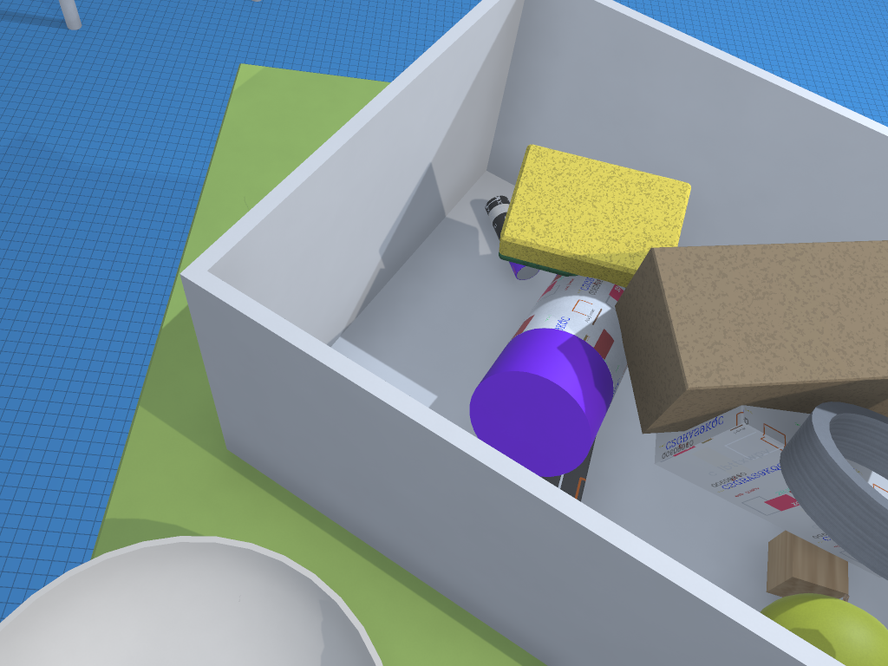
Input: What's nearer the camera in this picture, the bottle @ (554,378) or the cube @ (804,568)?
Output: The bottle.
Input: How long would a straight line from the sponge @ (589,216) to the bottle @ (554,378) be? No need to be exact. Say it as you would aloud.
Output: One hundred six millimetres.
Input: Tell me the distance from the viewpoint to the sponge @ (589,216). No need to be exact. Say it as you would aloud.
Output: Four hundred twelve millimetres.
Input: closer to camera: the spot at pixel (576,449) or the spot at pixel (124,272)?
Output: The spot at pixel (576,449).
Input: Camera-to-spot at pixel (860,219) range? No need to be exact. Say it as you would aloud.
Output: Four hundred sixty-six millimetres.
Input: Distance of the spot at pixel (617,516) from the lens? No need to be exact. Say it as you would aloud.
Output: Four hundred sixty-four millimetres.
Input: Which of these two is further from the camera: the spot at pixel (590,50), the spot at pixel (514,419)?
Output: The spot at pixel (590,50).
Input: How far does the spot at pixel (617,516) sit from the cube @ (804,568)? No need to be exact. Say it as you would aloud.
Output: One hundred three millimetres.
